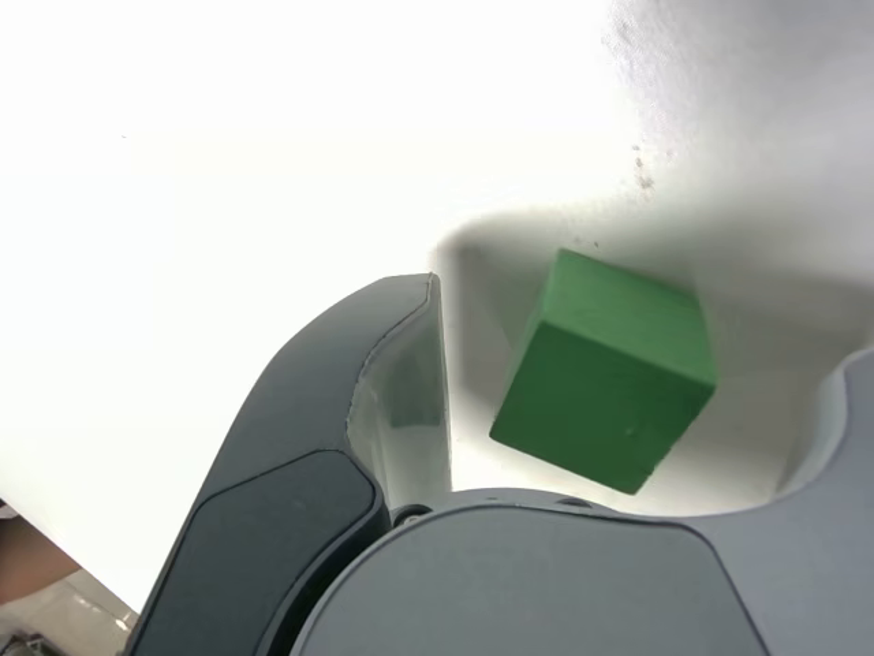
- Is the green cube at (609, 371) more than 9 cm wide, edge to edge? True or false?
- False.
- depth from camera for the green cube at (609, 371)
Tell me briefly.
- In this image, the depth of the green cube at (609, 371) is roughly 11.7 cm.
